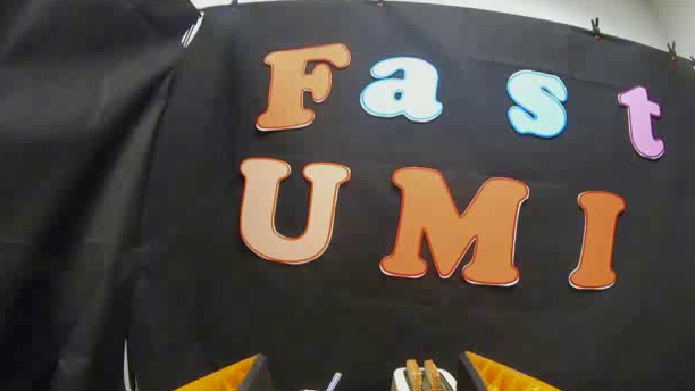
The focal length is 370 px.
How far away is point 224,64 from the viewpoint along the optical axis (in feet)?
3.463

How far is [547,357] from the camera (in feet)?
2.443

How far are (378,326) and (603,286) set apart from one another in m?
0.597

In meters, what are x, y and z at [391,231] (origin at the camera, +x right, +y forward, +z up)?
(0.101, 0.855, -0.095)

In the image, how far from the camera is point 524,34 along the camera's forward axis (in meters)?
1.022

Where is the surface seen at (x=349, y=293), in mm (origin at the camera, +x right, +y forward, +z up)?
(2, 834, -260)

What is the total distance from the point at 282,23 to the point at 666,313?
62.94 inches

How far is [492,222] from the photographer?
0.829 meters

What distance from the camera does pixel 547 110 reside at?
3.002ft

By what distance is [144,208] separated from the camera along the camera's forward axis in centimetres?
89.9

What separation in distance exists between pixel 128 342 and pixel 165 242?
13.44 inches

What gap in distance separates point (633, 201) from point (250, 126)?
110.7 cm

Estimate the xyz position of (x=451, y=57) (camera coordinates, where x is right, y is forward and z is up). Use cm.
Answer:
(30.1, 99.9, 46.9)

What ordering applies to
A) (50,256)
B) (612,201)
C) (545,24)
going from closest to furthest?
(50,256), (612,201), (545,24)

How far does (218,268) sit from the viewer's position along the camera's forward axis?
0.898m

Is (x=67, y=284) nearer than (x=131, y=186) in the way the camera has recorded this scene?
Yes

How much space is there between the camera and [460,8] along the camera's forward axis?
1081mm

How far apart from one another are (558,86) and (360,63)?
1.957ft

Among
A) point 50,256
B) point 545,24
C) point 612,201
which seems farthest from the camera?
point 545,24

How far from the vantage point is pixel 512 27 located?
1.035 m

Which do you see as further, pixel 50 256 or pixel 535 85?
pixel 535 85

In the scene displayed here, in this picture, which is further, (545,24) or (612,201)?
(545,24)

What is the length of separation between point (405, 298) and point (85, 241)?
0.800 meters
